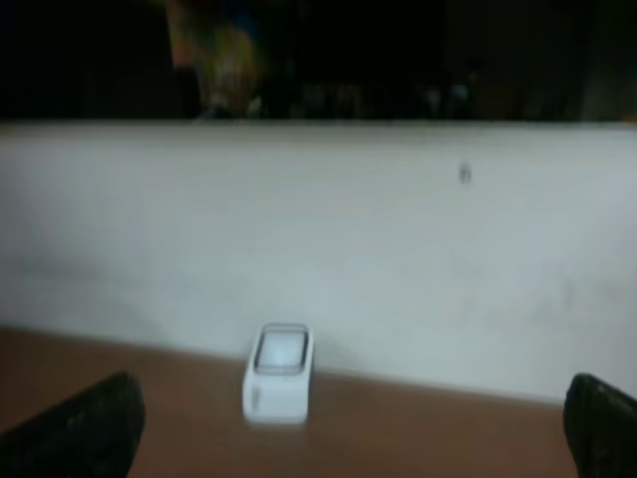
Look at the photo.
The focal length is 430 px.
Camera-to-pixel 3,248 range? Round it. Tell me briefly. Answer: The range from the camera to pixel 3,248 is 86cm.
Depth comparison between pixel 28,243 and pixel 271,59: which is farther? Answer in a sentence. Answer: Out of pixel 28,243 and pixel 271,59, the one further from the camera is pixel 28,243.
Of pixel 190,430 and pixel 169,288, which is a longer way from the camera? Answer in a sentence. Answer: Comparing pixel 190,430 with pixel 169,288, the object at greater depth is pixel 169,288.
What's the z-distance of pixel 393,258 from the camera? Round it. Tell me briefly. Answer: The photo places pixel 393,258 at a depth of 62cm.
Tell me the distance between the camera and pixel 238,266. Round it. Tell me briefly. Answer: Along the camera's viewing axis, pixel 238,266 is 71cm out.
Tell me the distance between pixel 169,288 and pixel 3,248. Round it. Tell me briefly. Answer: distance from pixel 169,288 to pixel 3,248 is roughly 36cm
